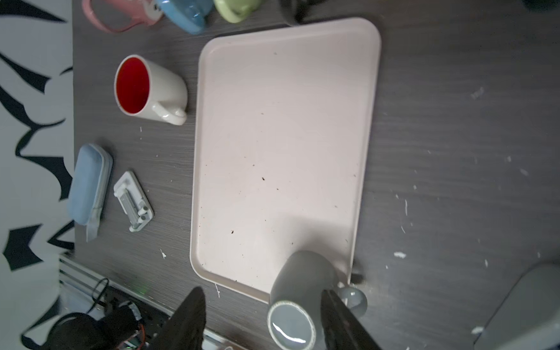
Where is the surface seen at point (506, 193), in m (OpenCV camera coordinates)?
(0.238, 0.019, 0.249)

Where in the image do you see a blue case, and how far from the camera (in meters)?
(90, 185), 0.428 meters

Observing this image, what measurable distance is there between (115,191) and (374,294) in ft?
1.624

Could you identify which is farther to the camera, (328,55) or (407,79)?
(328,55)

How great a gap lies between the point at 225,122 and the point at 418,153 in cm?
27.5

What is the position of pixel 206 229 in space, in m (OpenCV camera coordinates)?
(-0.133, 0.092, 0.375)

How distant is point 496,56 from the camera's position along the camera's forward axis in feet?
0.808

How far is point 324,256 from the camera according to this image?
31.1cm

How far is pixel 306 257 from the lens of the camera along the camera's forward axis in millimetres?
297

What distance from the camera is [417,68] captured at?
0.879 feet

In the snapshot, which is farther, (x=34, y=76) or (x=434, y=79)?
(x=34, y=76)

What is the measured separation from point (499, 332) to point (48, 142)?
897 mm

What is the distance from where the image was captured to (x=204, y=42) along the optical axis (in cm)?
36.0

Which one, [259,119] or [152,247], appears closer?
[259,119]

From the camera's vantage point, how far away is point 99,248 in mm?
487

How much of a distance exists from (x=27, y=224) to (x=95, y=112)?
1.064 feet

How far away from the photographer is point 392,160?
0.921ft

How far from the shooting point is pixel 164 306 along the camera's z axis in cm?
42.3
